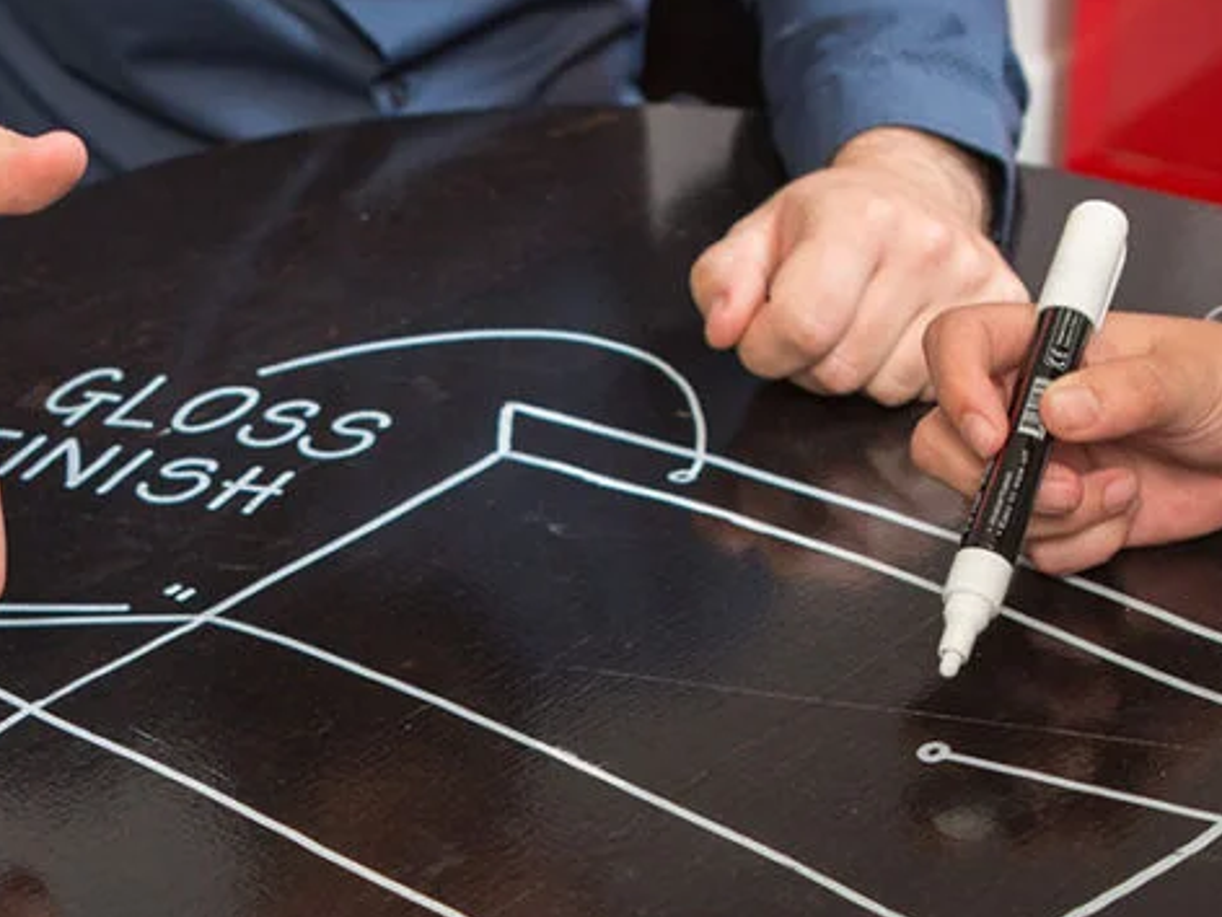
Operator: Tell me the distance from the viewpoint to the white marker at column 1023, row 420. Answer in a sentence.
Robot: The white marker at column 1023, row 420 is at a depth of 896 mm.
